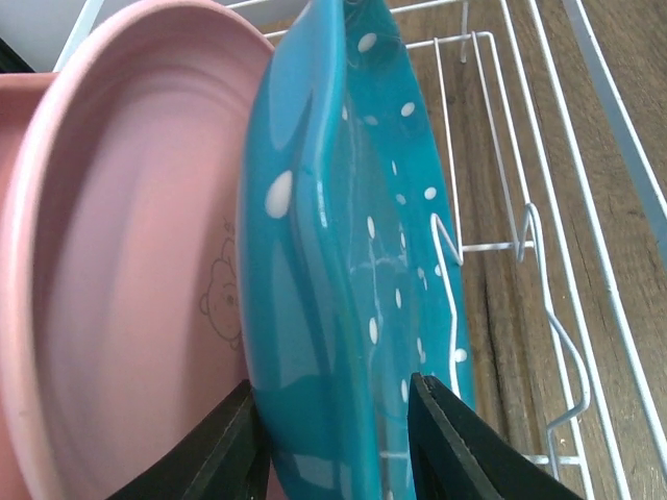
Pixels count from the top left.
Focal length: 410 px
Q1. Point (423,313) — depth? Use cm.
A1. 21.9 cm

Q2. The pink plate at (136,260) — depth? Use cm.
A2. 11.9 cm

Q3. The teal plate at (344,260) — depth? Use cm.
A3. 6.0 cm

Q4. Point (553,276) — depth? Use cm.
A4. 24.3 cm

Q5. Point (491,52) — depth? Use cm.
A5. 33.7 cm

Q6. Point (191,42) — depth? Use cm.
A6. 12.8 cm

